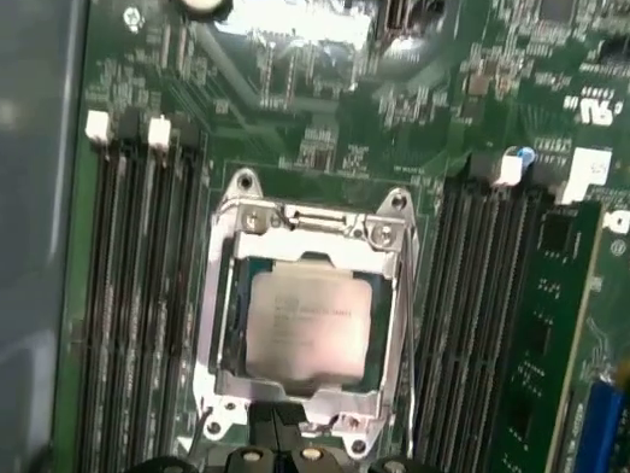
What gripper opening do I need for the cpu?
A) 46 millimeters
B) 95 millimeters
C) 198 millimeters

A

Please determine how far apart the cpu at column 307, row 327 and the metal-framed socket at column 223, row 305 are.
A) 32 millimeters
B) 22 millimeters

A

